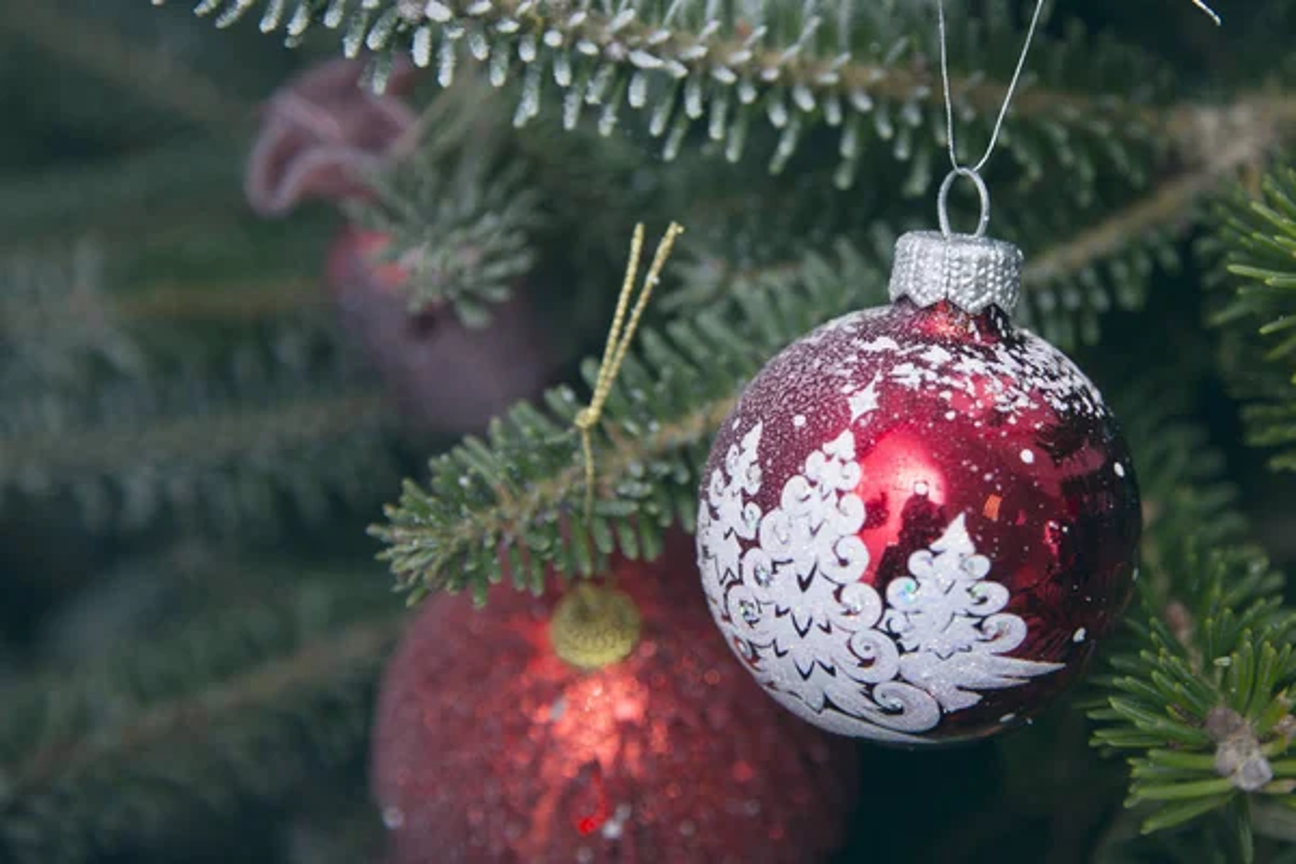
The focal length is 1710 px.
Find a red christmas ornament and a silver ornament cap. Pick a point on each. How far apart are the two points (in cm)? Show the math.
Red christmas ornament: at (919, 510), depth ≈ 26.0 cm
Silver ornament cap: at (957, 271), depth ≈ 27.5 cm
Gap in the image plane ≈ 3.9 cm
Depth gap = 27.5 - 26.0 = 1.5 cm
Distance = √(gap in the image plane² + depth gap²) = √(3.9² + 1.5²) = 4.2 cm
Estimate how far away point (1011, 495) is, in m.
0.261
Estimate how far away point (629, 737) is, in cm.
30.2
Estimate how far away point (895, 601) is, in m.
0.261
